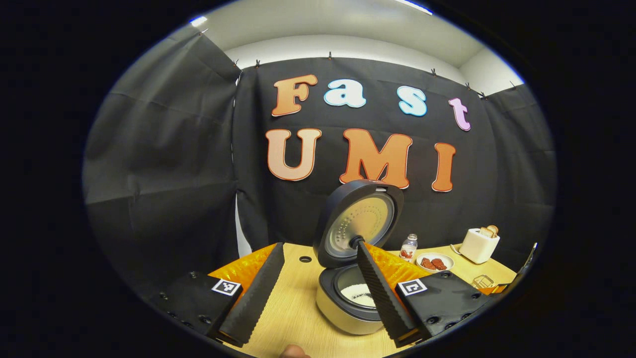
Where along the depth axis is the point at (236,75), counting from the camera, in centimeters? Number only.
84.7
Where along the depth axis is the point at (359,142), counting from the camera, in centimeters? Number only.
74.1
Where along the depth axis is the point at (379,193), counting from the camera, in centimeters? Number only.
30.8
Where along the depth axis is the point at (302,264), counting from the camera, in centimeters? Number only.
61.7
Where along the depth axis is the point at (239,157), counting from the camera, in centimeters? Number only.
92.1
Where along the depth axis is the point at (297,244), counting from the camera, in centimeters? Number only.
82.9
What's the as-the-crow-flies distance from the point at (379,193) to the point at (359,142), in centimeters? Number only.
50.2
Camera distance of the point at (326,117), in centimeters? Number only.
78.1
